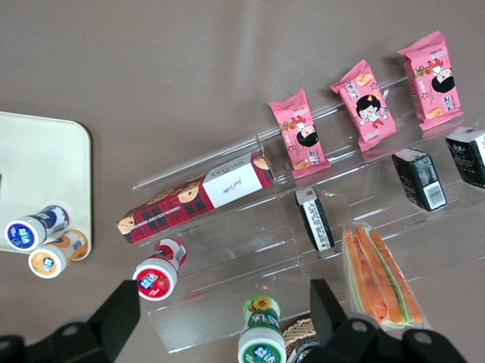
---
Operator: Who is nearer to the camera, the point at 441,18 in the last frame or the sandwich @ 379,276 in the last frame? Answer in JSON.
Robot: {"result": "sandwich @ 379,276 in the last frame"}
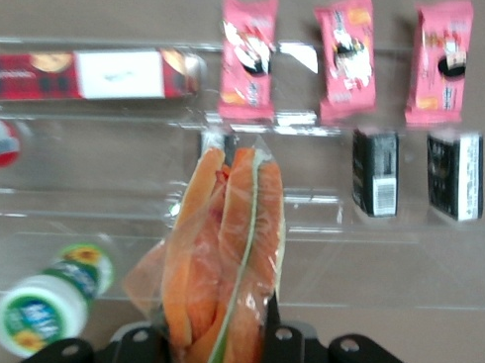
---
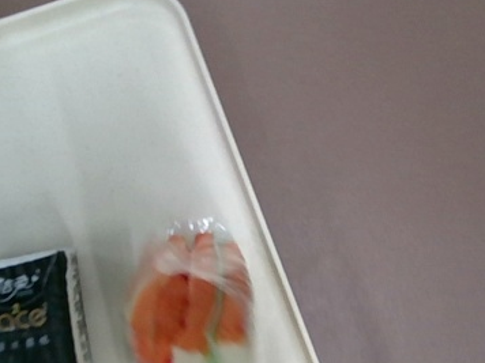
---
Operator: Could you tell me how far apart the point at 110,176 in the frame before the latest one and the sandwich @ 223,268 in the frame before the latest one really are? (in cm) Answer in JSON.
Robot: {"result_cm": 36}
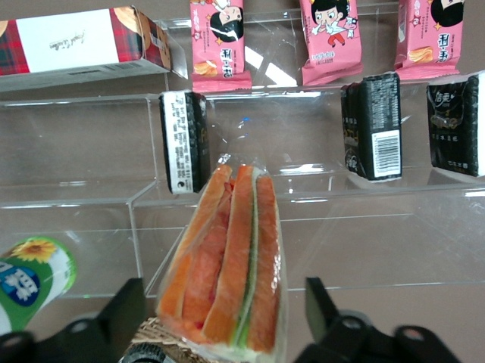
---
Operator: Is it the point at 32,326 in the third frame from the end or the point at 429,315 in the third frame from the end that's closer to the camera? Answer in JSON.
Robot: {"result": "point at 32,326 in the third frame from the end"}
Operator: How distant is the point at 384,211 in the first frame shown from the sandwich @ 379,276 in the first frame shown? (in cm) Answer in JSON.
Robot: {"result_cm": 22}
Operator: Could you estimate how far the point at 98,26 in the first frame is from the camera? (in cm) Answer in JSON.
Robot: {"result_cm": 47}
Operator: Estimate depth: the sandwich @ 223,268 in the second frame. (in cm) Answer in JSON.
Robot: {"result_cm": 14}
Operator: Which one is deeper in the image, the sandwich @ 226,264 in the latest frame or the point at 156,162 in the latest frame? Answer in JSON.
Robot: {"result": "point at 156,162 in the latest frame"}
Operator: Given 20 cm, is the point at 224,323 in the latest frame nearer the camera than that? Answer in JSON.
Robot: {"result": true}
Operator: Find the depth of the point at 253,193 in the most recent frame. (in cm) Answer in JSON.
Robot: {"result_cm": 18}
